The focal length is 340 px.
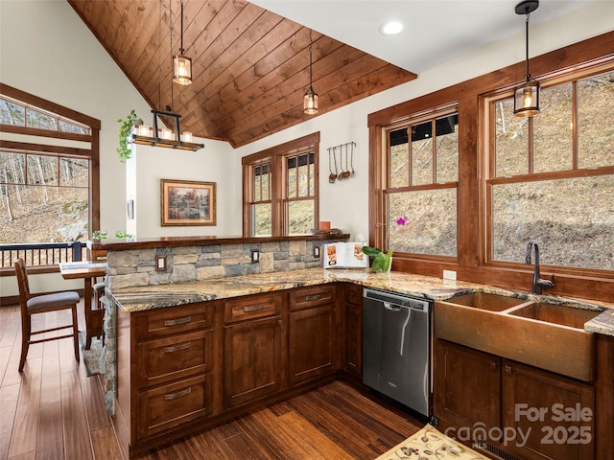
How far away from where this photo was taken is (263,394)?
254 cm

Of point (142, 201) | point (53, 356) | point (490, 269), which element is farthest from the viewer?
point (142, 201)

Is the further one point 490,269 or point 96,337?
point 96,337

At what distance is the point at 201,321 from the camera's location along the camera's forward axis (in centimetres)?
222

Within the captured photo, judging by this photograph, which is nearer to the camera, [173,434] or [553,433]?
[553,433]

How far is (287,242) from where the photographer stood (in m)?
3.31

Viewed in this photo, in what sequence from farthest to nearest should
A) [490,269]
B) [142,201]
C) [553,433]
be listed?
[142,201], [490,269], [553,433]

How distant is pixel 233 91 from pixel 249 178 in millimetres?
1543

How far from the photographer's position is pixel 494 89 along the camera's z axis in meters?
2.60

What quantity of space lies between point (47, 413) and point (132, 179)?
386 centimetres

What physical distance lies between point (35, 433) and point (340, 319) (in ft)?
7.43

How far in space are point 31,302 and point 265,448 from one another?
8.96 ft

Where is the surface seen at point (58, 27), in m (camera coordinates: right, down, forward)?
(-4.38, -3.57, 5.99)

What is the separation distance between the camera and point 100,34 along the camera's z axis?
6.23m

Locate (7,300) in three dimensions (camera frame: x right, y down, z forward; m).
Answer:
(-4.87, 1.15, 5.53)

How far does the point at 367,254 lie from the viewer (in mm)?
3361

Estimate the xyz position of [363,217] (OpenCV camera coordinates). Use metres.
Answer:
(0.61, -0.14, 3.68)

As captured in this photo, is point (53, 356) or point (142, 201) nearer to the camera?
point (53, 356)

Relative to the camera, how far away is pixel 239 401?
2418 mm

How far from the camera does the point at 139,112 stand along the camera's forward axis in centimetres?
673

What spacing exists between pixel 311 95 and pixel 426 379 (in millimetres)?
2255

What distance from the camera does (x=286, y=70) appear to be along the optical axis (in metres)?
3.83

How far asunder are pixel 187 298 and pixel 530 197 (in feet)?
8.26
